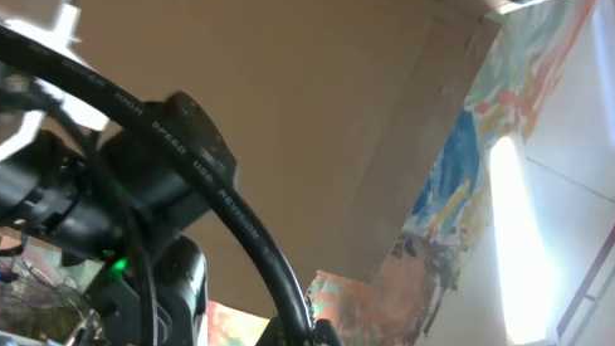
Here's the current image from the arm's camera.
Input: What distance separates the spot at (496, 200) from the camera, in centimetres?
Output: About 222.0 centimetres.
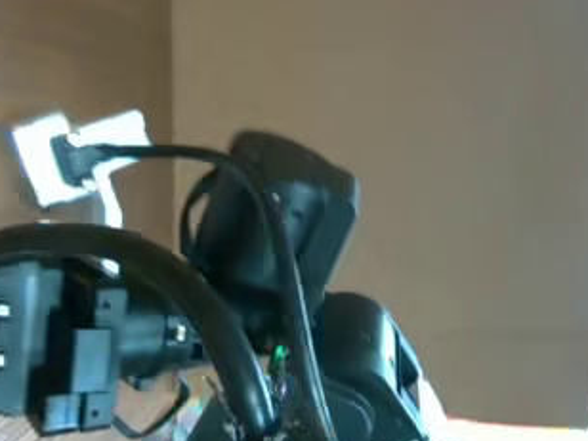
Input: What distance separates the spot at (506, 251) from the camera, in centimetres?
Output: About 92.2 centimetres.
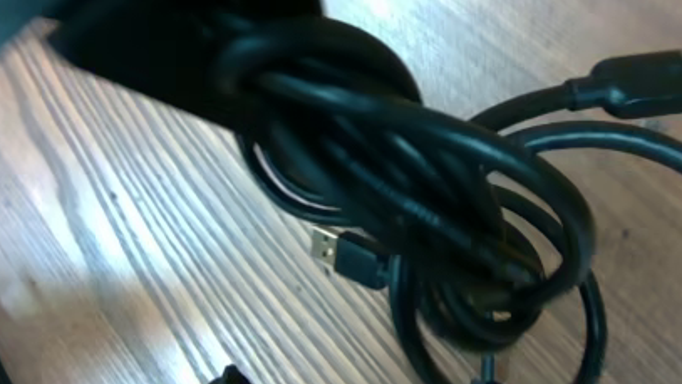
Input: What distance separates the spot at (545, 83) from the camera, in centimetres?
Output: About 26.1 centimetres.
